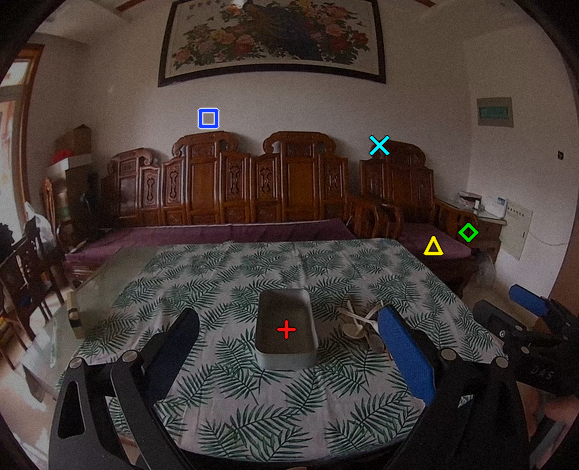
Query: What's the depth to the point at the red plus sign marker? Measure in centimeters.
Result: About 50.0 cm from the camera.
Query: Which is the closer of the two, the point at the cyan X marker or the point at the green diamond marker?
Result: the point at the green diamond marker
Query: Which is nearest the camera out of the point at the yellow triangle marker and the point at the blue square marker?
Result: That's the point at the yellow triangle marker.
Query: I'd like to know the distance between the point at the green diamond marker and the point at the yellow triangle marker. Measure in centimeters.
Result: I get 42.2 cm.
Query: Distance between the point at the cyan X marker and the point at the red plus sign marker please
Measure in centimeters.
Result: Roughly 155.4 cm in a straight line.
